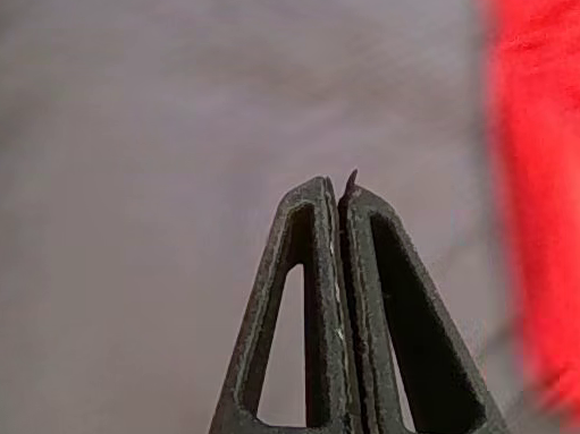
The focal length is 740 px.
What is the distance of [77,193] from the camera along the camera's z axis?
1.255 ft

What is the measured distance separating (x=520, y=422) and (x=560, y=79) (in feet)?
0.742

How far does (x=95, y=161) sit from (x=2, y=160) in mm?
47

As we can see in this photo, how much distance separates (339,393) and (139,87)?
1.101 feet

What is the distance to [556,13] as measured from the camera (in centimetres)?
50.6

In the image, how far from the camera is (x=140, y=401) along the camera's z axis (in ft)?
1.250

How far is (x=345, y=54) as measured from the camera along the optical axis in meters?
0.448

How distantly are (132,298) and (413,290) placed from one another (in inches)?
11.75

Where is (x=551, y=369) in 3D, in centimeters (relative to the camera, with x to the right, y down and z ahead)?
(16.2, 9.6, 46.3)

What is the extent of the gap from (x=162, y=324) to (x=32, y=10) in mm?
181

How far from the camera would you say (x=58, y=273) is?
37.6 cm

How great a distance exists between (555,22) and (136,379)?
35.9 cm

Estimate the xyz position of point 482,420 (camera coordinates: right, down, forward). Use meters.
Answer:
(0.023, 0.024, 0.087)

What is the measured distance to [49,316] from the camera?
0.373 meters

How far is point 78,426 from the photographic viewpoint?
0.373m

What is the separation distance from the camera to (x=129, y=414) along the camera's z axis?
37.9cm

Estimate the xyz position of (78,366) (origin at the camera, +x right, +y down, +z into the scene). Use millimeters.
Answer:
(-109, 77, 374)

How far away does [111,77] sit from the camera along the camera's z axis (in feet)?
1.296
